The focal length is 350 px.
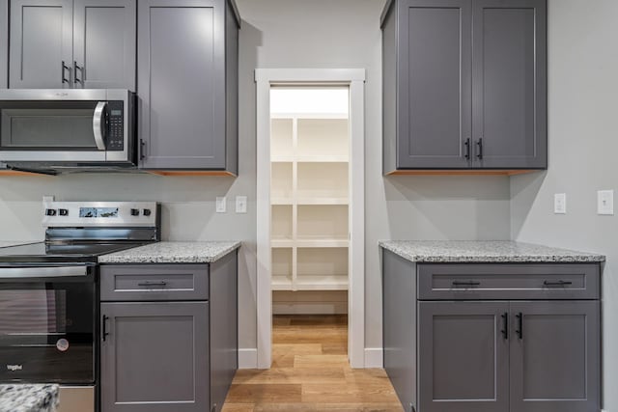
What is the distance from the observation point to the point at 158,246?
7.16ft

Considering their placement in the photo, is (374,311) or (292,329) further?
(292,329)

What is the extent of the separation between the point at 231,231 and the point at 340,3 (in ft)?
5.88

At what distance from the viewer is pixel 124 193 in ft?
8.12

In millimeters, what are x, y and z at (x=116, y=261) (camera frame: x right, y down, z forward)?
(-940, 273, 1728)

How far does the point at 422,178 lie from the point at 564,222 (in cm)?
86

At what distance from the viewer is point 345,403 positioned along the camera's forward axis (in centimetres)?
207

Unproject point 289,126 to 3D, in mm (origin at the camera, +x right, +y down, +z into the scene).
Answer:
(-205, -820, 3666)

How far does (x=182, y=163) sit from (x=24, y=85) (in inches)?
40.3

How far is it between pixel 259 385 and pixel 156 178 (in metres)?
1.55

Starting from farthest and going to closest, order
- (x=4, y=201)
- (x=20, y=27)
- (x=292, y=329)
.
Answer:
(x=292, y=329), (x=4, y=201), (x=20, y=27)

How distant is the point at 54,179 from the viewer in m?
2.46

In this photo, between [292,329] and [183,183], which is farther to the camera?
[292,329]

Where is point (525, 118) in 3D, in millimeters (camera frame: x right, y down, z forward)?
(1306, -529, 2133)

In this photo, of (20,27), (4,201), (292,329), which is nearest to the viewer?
(20,27)

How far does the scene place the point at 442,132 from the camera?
210cm

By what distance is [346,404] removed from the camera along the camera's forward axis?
2062 millimetres

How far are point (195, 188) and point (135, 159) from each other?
486 mm

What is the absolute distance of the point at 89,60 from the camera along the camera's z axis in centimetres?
209

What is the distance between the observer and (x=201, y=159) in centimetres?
212

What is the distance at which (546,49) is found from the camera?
212 centimetres

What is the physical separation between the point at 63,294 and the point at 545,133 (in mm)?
2780

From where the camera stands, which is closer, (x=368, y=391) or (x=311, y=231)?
(x=368, y=391)
